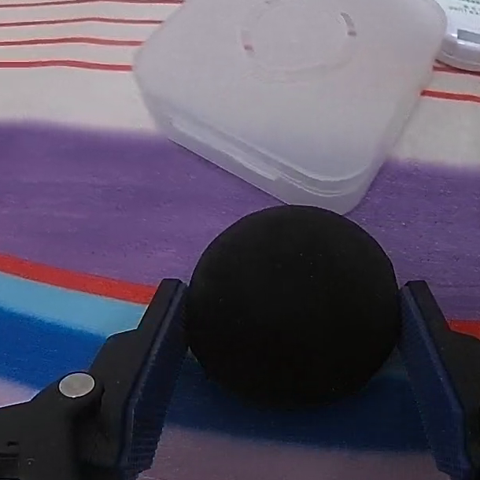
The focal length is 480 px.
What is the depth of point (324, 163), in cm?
12.6
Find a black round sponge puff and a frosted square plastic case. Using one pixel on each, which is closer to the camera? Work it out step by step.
Black round sponge puff: at (291, 304), depth ≈ 10.9 cm
Frosted square plastic case: at (291, 72), depth ≈ 13.7 cm
Compare the depths: 10.9 < 13.7
Closer to the camera: black round sponge puff
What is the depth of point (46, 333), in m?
0.13
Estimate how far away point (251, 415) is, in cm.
11.7
